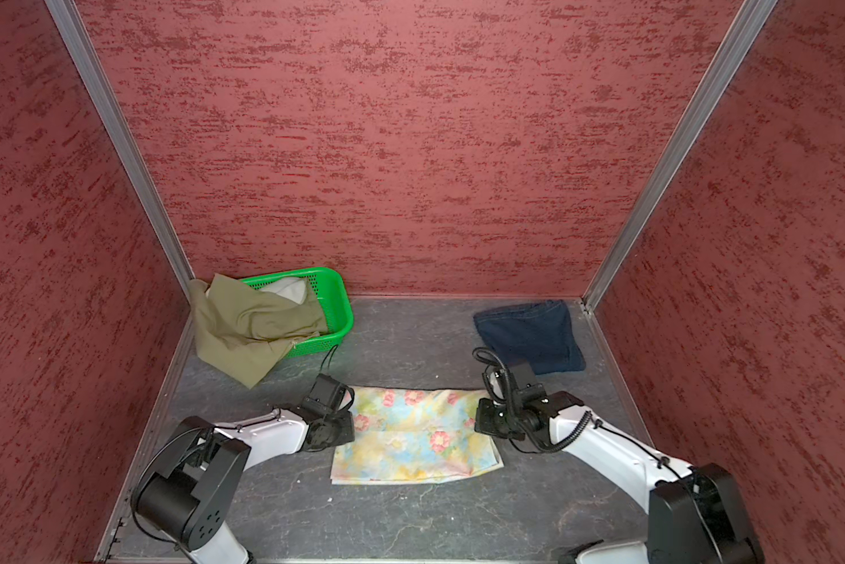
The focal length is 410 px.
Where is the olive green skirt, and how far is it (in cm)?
(243, 330), 114.1 cm
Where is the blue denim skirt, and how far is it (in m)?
(550, 334), 1.110 m
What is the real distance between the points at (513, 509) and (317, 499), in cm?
40.8
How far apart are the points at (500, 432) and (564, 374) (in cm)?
37.4
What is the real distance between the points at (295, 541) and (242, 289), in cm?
66.7
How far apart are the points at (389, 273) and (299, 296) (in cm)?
26.6
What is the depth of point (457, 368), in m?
1.086
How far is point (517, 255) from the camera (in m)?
1.158
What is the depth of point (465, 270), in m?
1.198
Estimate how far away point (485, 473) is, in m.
0.859
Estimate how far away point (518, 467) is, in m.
0.913
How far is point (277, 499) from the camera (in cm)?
86.6
